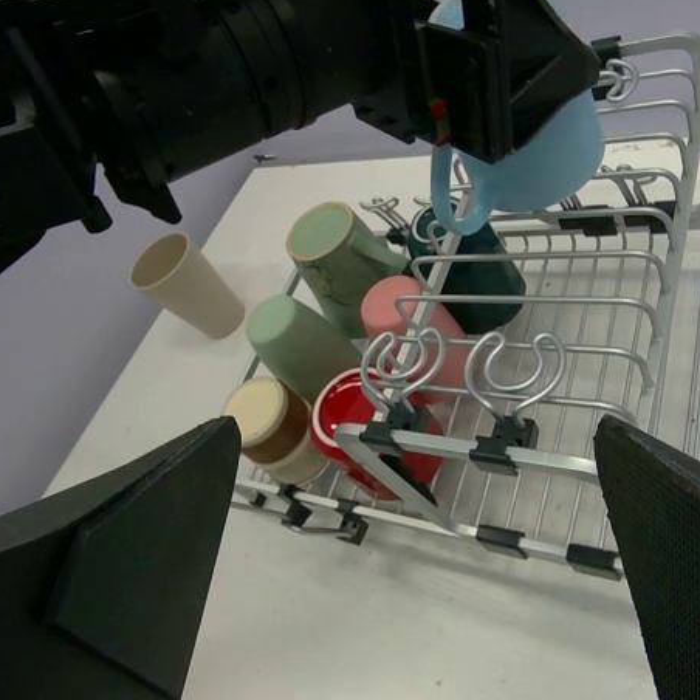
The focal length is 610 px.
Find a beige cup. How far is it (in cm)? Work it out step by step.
Location: (169, 273)
Opposite edges: (148, 248), (232, 332)
Apparent size = √((232 − 148)² + (332 − 248)²) = 119 px
Actual size ≈ 14.3 cm
Depth = focal length × actual size / apparent size = 610 × 14.3 / 119 = 73.3 cm
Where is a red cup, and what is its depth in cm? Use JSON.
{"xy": [341, 404], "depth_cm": 47.4}
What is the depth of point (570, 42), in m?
0.244
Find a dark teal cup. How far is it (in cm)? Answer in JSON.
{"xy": [470, 277], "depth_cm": 50.8}
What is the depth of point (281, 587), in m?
0.555
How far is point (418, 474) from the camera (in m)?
0.483
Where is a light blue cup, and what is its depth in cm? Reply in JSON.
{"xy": [555, 164], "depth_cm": 31.9}
